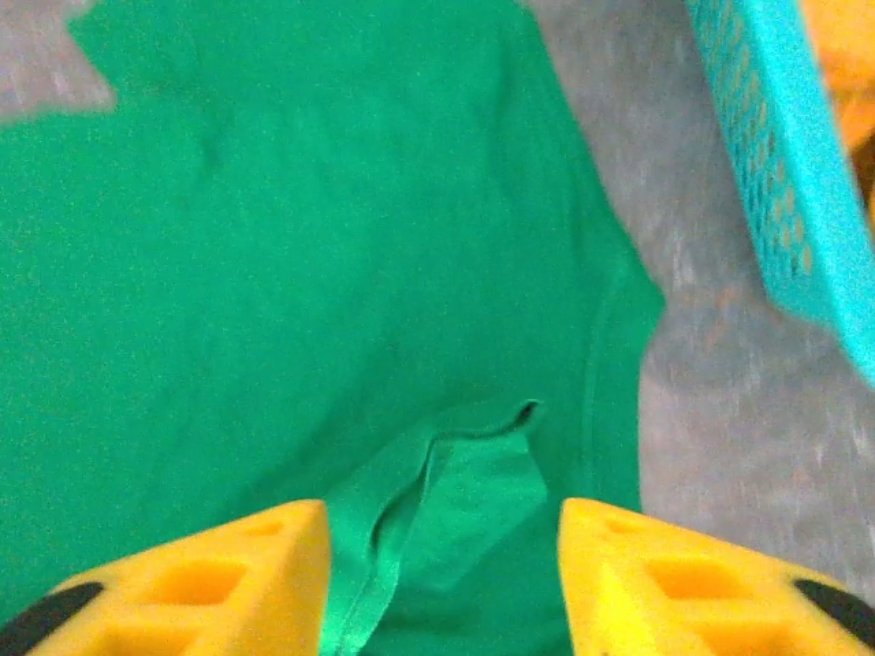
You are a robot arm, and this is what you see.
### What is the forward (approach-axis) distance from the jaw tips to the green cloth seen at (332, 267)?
Roughly 0.174 m.

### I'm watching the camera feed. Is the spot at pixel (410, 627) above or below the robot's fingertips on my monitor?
In the image, the spot at pixel (410, 627) is below the robot's fingertips.

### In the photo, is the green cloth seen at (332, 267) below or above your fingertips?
The green cloth seen at (332, 267) appears above the fingertips in the photo.

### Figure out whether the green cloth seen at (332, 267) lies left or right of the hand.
I'm going with left.

